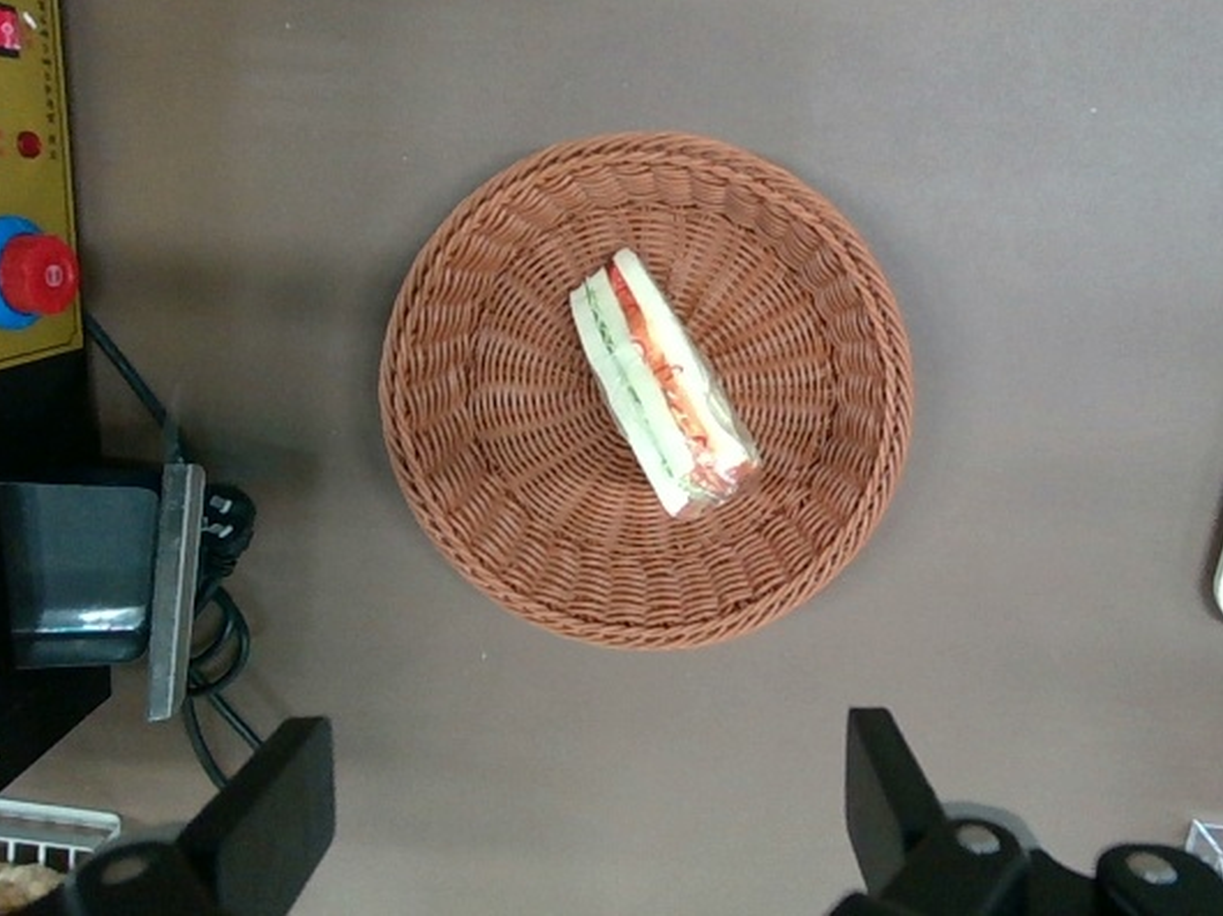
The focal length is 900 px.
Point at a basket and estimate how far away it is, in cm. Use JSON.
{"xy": [483, 409], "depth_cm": 54.0}
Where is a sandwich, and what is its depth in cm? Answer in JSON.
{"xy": [661, 386], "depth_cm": 45.4}
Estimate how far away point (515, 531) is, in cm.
54.5
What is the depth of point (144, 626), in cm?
51.8
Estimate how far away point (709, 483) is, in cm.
43.4
